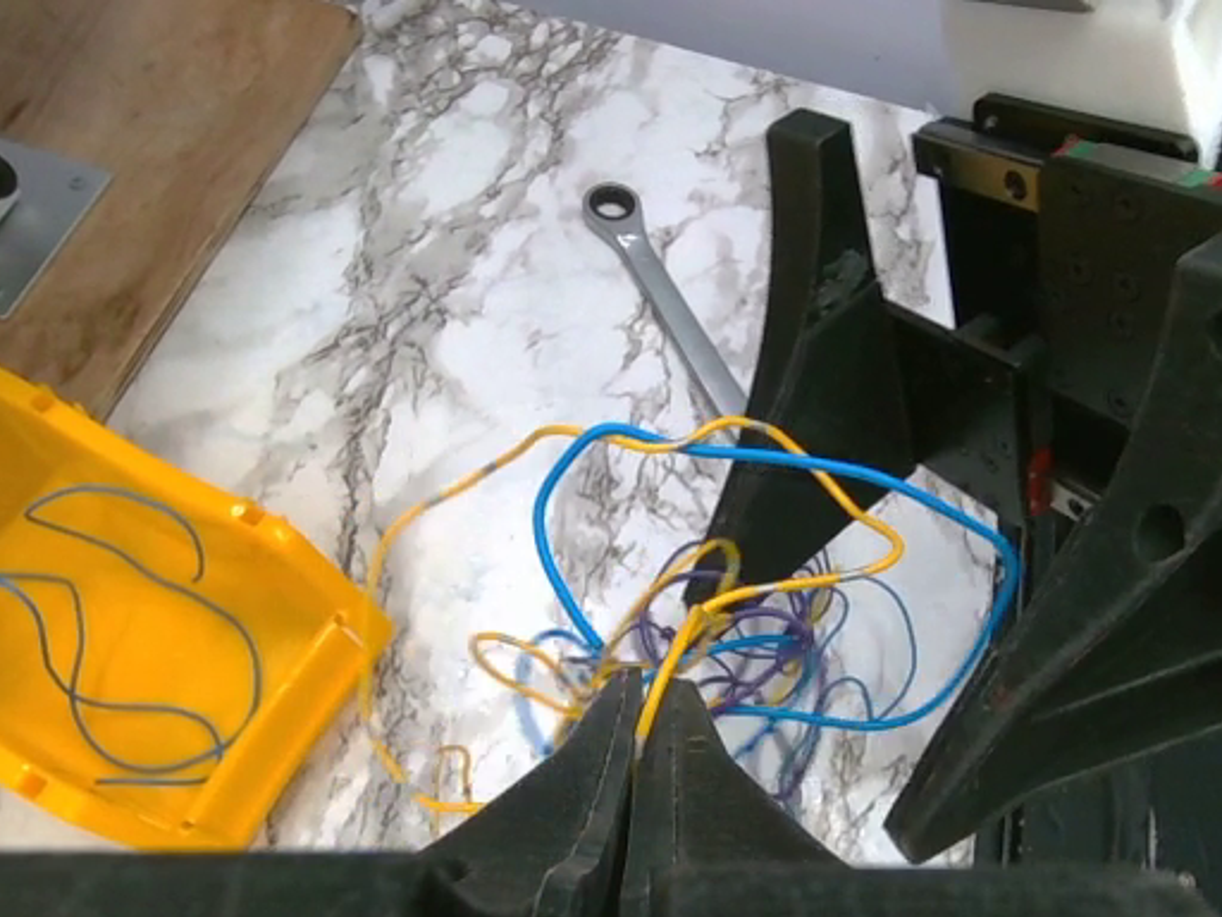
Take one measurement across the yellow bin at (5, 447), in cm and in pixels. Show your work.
Real span ≈ 12.1 cm
Edge pixels: (5, 786), (180, 471)
Apparent span = sqrt((180 - 5)^2 + (786 - 471)^2) = 360 px
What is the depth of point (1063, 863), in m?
0.42
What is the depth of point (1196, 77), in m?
0.14
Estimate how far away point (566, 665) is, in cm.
42.4
